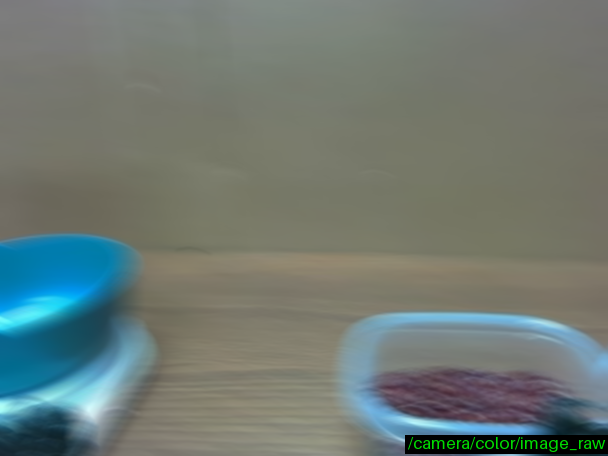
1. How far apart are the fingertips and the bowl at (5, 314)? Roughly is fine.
416 millimetres
